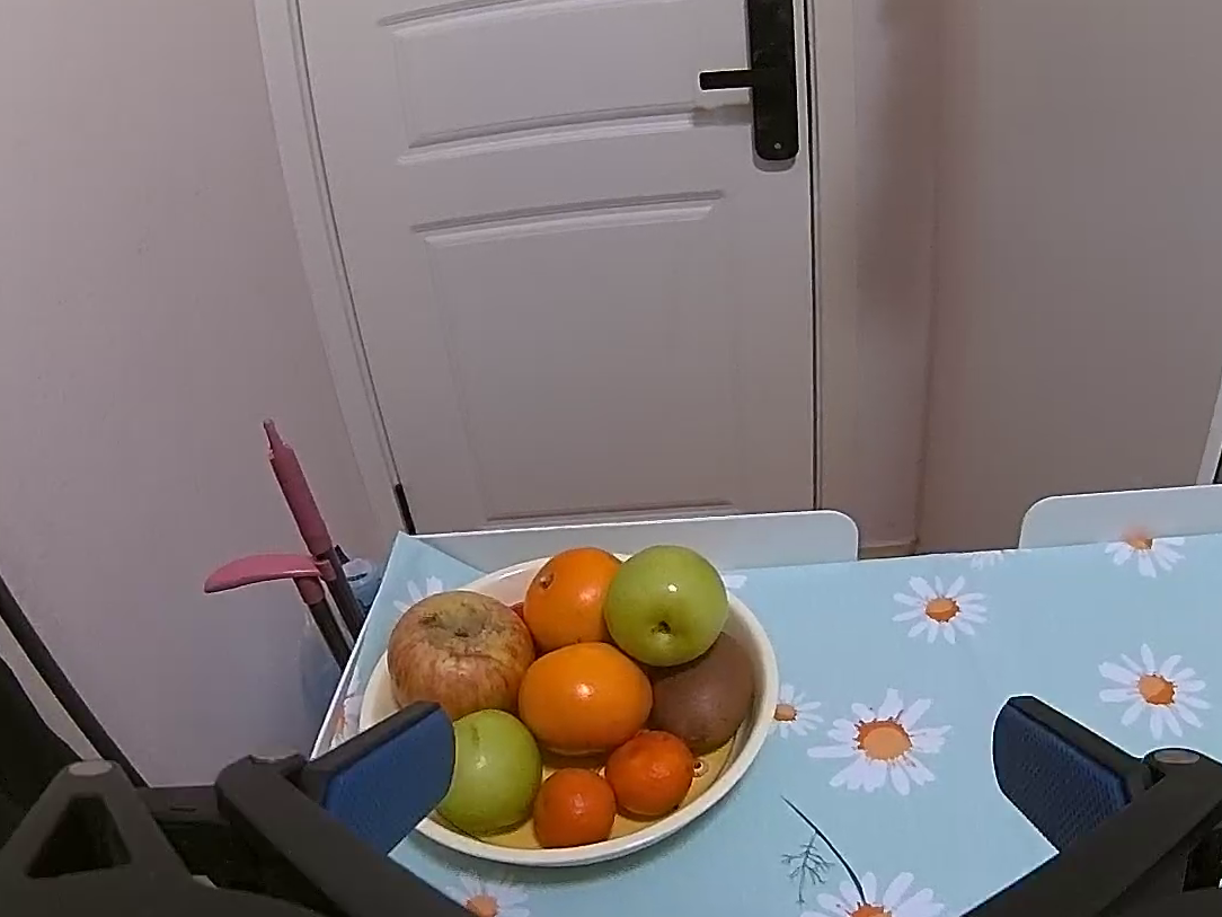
From the camera's view, which side of the fruit located at (667, 598) faces away from the wrinkled brown apple located at (461, 653), right or left, so a sideways reach there won't hit the wrinkled brown apple located at (461, 653)?
Answer:
right
An arm moving in from the image's left side grabs the first object it reaches horizontally. Which is it, the fruit located at (667, 598) or the wrinkled brown apple located at (461, 653)?
Answer:
the wrinkled brown apple
